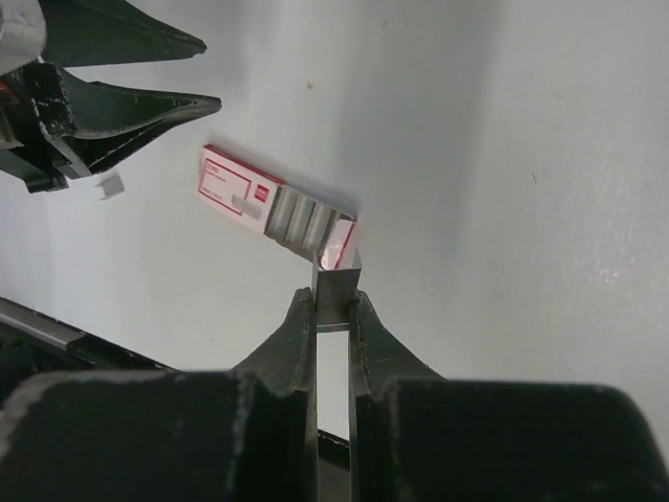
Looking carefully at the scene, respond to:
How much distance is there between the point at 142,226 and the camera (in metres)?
0.344

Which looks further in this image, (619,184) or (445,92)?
(445,92)

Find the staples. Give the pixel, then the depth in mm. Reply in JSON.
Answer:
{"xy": [337, 284], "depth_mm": 127}

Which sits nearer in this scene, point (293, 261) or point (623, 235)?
point (623, 235)

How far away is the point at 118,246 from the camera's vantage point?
0.362 m

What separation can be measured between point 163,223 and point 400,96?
21.5 cm

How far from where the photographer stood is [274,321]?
30.8 cm

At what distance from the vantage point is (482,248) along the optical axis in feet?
0.761

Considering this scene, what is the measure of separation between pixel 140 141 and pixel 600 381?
0.276 m

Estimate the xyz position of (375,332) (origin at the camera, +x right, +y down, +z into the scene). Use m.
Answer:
(0.009, 0.020, 0.103)

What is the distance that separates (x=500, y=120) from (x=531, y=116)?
0.59 inches

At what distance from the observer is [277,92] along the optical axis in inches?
10.40

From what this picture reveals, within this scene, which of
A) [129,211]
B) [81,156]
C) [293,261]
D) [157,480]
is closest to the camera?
[157,480]

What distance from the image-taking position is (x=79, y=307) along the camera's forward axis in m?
0.408

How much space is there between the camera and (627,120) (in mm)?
191

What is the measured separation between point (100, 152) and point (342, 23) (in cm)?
15.1

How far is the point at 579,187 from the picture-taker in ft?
0.672

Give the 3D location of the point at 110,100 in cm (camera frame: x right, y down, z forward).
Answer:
(-10.1, -6.7, 17.8)
